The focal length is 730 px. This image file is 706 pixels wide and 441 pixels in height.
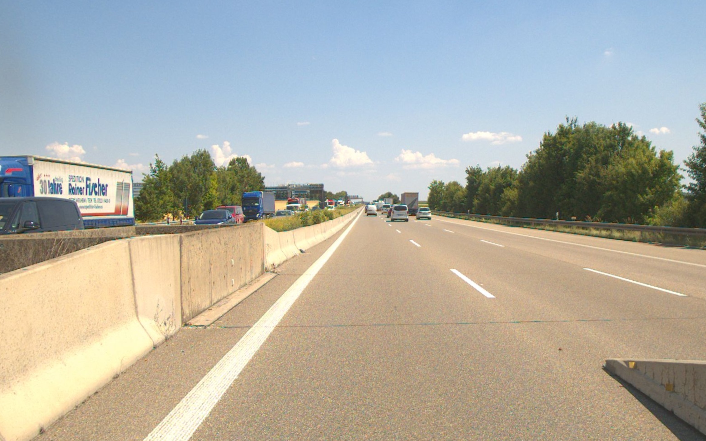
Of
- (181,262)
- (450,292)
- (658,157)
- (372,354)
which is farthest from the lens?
(658,157)

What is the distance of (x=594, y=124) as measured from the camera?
6108cm

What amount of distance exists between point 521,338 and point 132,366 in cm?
452

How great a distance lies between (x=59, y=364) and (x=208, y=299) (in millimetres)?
5181

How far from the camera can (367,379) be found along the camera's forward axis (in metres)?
6.73

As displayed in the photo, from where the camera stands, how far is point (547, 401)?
606cm

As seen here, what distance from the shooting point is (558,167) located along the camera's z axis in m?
65.3

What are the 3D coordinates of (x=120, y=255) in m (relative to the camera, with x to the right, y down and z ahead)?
(-2.37, 0.33, 7.59)

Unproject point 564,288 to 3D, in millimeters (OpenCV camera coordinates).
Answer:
(4203, 1289, 14424)

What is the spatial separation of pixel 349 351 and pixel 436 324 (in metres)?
2.37

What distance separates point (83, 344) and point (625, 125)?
5339cm

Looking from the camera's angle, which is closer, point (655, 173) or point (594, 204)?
point (655, 173)

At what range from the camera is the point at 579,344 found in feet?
27.5

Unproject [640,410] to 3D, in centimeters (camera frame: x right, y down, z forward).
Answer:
(223, 141, 563)

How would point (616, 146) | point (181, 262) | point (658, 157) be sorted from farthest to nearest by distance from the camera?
1. point (616, 146)
2. point (658, 157)
3. point (181, 262)

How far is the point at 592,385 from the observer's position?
255 inches

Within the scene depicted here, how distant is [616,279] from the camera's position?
53.7ft

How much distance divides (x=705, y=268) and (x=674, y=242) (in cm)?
1358

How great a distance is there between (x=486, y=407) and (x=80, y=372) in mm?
3265

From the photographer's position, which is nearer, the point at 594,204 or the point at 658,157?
the point at 658,157

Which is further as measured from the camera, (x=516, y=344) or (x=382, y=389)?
(x=516, y=344)

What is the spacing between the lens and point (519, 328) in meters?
9.60

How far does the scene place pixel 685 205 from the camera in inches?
1545
